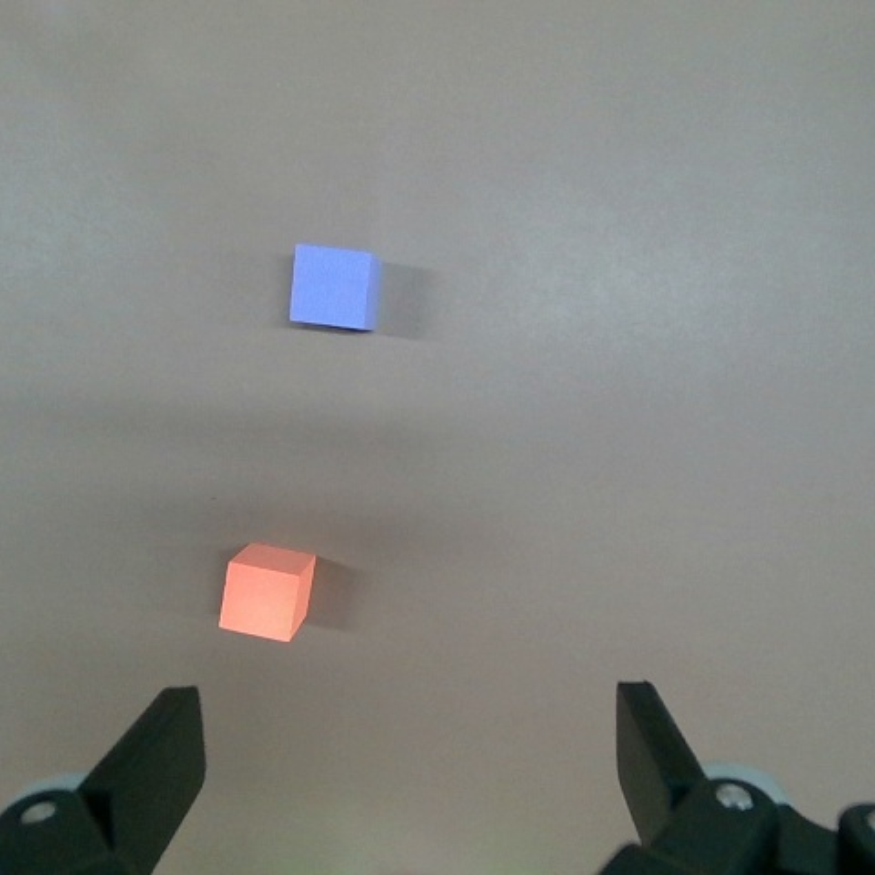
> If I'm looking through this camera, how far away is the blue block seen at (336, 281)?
It's about 55.4 centimeters away.
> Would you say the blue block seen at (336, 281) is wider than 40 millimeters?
Yes
